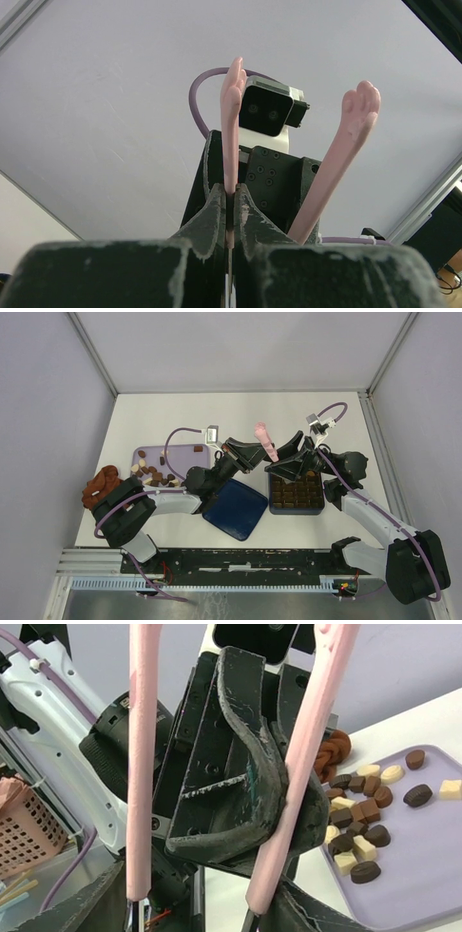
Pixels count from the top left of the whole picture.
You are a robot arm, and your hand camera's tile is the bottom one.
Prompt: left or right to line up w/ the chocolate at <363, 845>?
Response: Right

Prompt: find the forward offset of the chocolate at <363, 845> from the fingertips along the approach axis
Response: 22.7 cm

